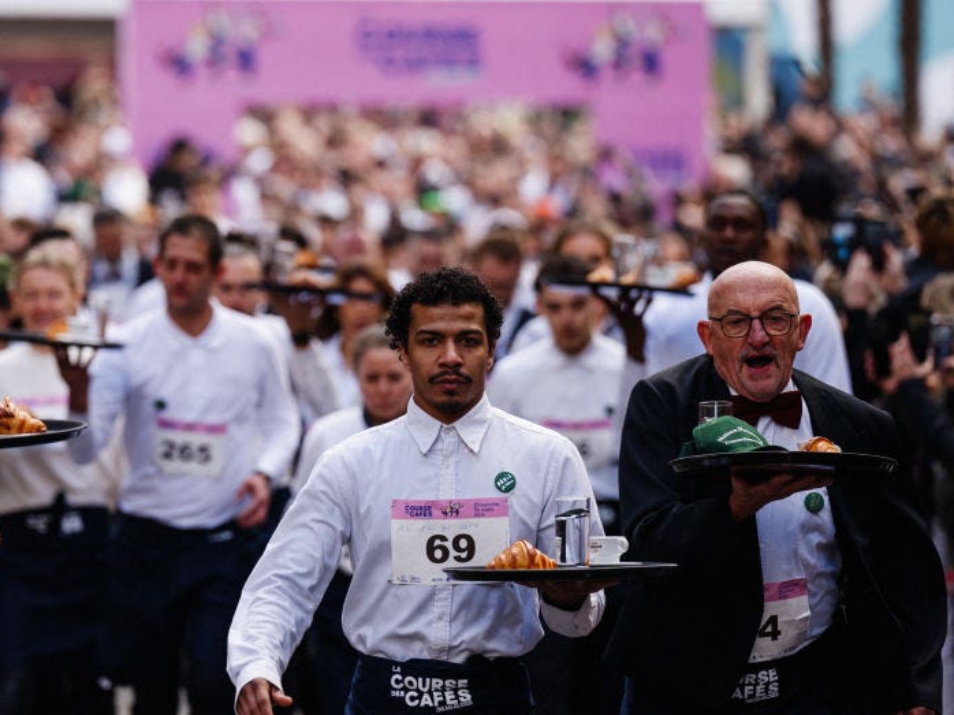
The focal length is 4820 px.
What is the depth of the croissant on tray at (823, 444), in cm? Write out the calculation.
Edges: (799, 446), (841, 449)
Real size ≈ 10.1 cm
Size in pixels = √((841 - 799)² + (449 - 446)²) = 42 px
Distance from the camera = focal length × real size / size in pixels = 4820 × 10.1 / 42 = 1159.1 cm
